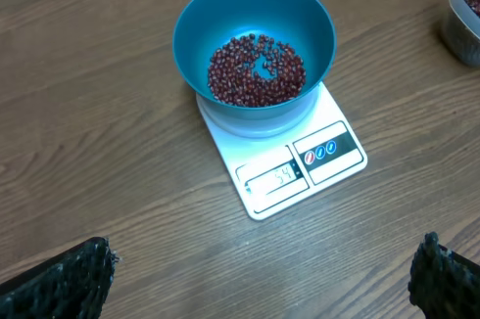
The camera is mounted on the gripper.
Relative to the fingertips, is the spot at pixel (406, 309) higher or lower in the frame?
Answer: The spot at pixel (406, 309) is lower in the frame.
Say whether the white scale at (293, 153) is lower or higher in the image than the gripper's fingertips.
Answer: The white scale at (293, 153) is higher in the image.
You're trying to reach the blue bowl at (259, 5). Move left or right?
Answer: That's left.
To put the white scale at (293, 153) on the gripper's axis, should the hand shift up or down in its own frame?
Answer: Go down.
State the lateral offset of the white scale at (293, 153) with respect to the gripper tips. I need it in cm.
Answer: Roughly 3.0 cm right.
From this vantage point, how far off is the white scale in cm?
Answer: The white scale sits about 36.6 cm away.
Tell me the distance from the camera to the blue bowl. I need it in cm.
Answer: I'd estimate 37.9 cm.
